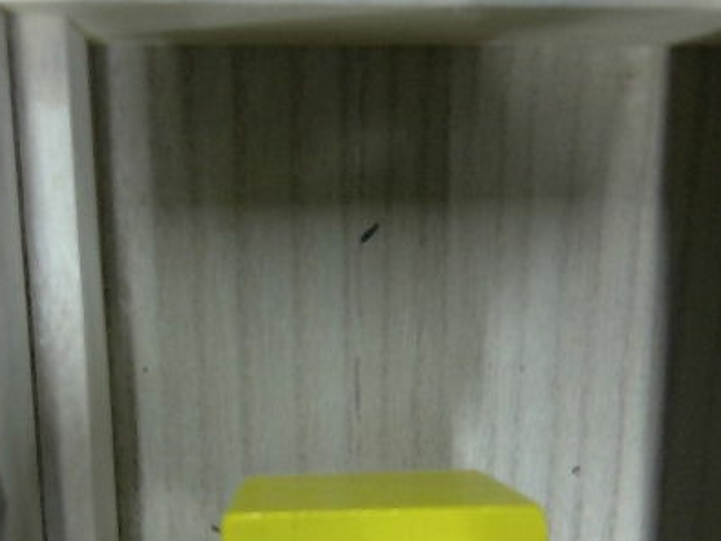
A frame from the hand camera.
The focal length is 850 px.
In the actual world, point [502, 443] is how far from point [659, 201], in cm? Tell me briefly. ~6.8 centimeters
Quick one: depth of point [334, 39], in cm? Tell me briefly. Approximately 17.6 centimeters.
is point [659, 201] further away than 10 centimeters from cam
(yes/no) yes
Find the depth of point [265, 390]. Report lengths in cm. Tell me briefly. Somewhere near 19.3 centimeters.
depth of point [146, 200]
Report lengths in cm. Tell me briefly. That's 18.2 centimeters.
Judging by depth only, is point [254, 510] nearer to the viewer than point [95, 116]? (yes/no) yes
